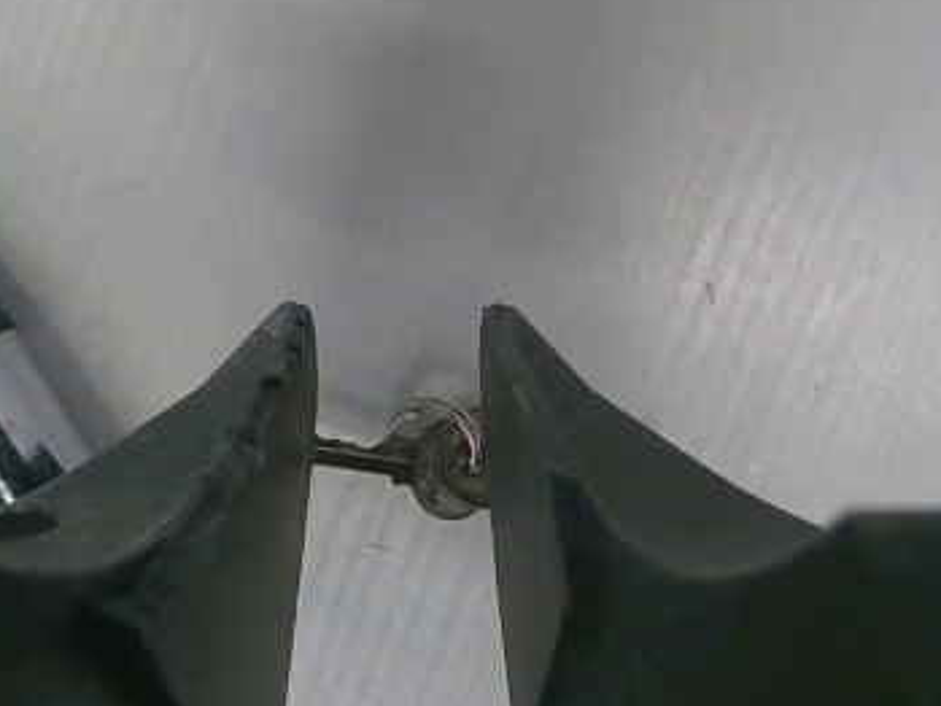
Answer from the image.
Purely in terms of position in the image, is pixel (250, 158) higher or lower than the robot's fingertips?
higher

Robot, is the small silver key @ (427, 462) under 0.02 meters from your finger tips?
no

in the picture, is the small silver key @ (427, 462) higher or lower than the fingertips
lower

